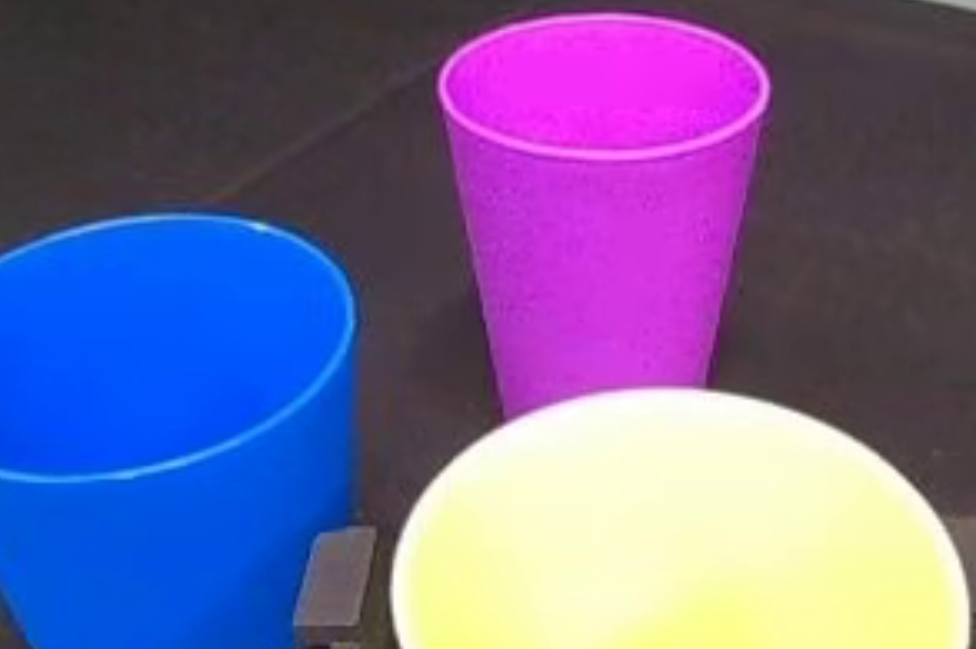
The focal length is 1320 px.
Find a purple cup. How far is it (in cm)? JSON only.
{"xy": [631, 84], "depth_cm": 28.5}
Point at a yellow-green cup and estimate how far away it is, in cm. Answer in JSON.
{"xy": [681, 614], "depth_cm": 18.9}
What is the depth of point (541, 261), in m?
0.245
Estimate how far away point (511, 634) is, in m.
0.182
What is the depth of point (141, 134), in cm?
41.0
